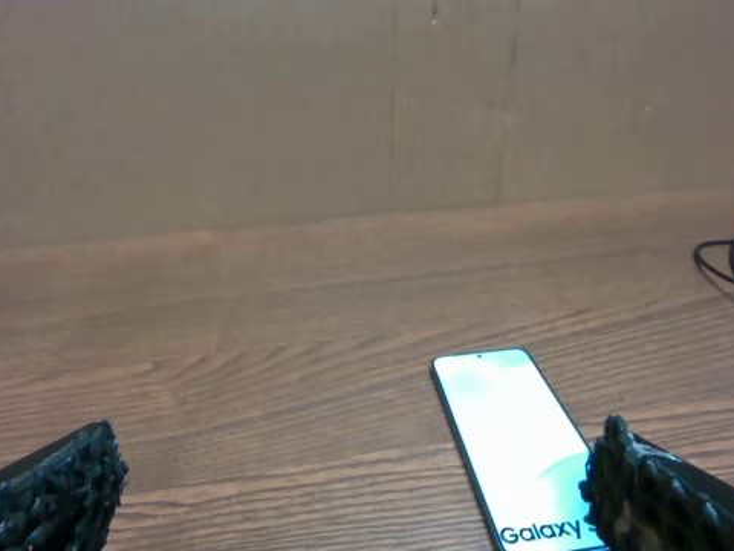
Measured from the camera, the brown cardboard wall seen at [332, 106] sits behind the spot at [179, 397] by 219 mm.
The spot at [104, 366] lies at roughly 382 mm from the camera.
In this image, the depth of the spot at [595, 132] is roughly 649 mm.
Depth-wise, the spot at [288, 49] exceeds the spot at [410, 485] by 249 mm.
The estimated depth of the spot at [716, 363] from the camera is 375 mm.
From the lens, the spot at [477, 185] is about 651 mm away.
